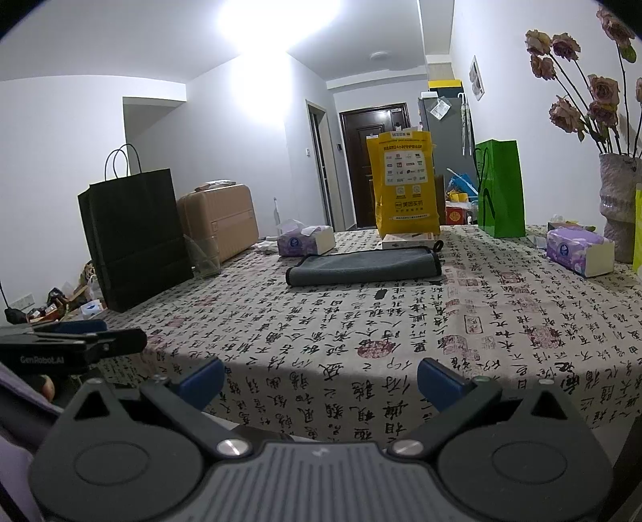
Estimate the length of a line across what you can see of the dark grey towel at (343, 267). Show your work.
Actual size ≈ 29.1 cm
Endpoints: (286, 271), (439, 261)
Size in the image = √((439 − 286)² + (271 − 261)²) = 153 px
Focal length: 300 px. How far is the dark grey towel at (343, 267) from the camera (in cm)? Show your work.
Distance = focal length × actual size / size in the image = 300 × 29.1 / 153 = 57.1 cm
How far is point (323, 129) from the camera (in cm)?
414.2
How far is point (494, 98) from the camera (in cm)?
153.0
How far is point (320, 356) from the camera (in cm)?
34.1
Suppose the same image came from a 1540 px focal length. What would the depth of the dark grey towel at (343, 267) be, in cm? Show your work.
Distance = focal length × actual size / size in the image = 1540 × 29.1 / 153 = 292.9 cm
